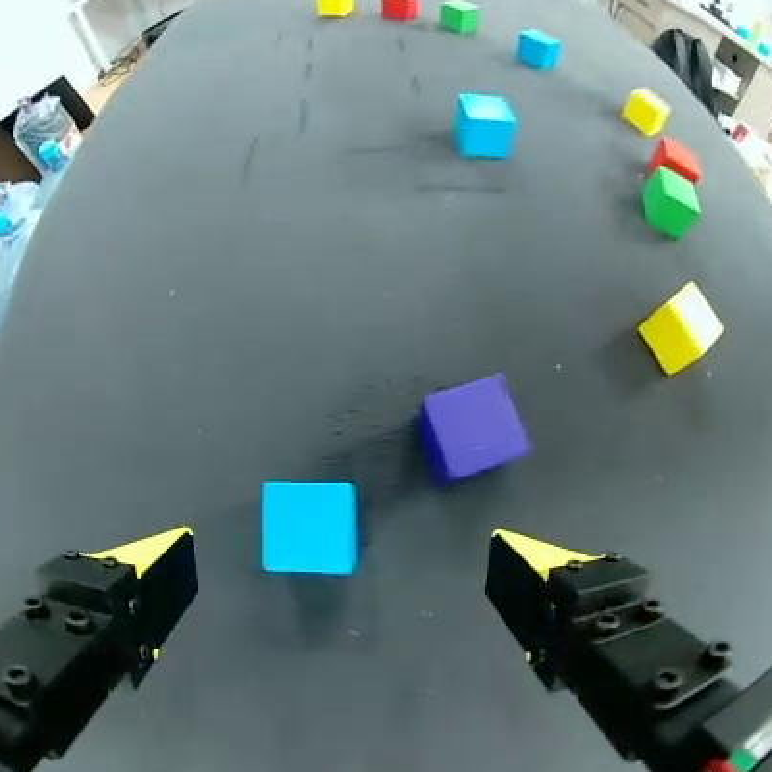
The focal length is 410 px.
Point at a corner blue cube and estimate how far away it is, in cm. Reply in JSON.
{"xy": [307, 526], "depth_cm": 12.6}
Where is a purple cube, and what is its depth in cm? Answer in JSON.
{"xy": [474, 426], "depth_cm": 13.1}
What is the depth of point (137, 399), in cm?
17.9
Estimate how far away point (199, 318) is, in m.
0.190
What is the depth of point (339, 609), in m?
0.143
